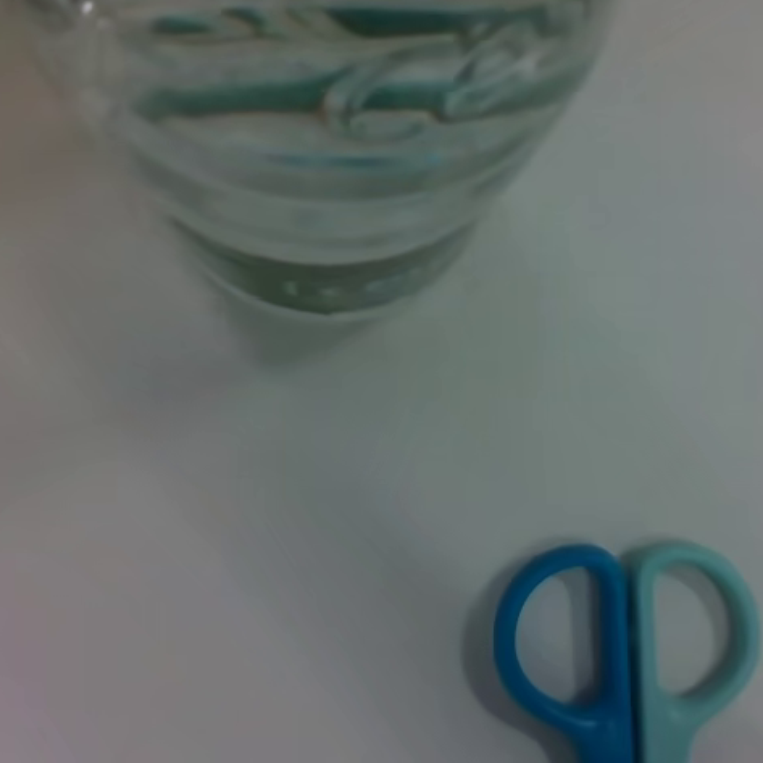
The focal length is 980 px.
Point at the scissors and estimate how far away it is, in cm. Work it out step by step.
Pixel: (633, 721)
Edge pixels: (494, 652), (758, 652)
Apparent span = 758 - 494 = 264 px
Physical span ≈ 5.4 cm
Depth = focal length × physical span / apparent span = 980 × 5.4 / 264 = 20.0 cm
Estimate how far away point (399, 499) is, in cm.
19.8
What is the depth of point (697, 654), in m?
0.200
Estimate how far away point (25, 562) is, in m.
0.192
